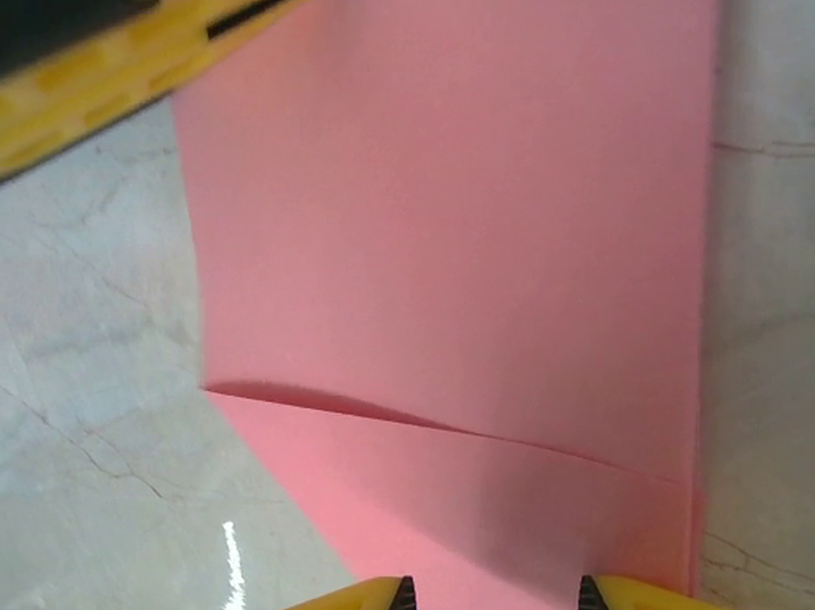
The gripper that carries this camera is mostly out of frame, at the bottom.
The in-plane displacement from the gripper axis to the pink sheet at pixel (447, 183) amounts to 0.7 centimetres to the left and 5.7 centimetres up.
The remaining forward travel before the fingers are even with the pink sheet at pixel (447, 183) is 2.6 centimetres.
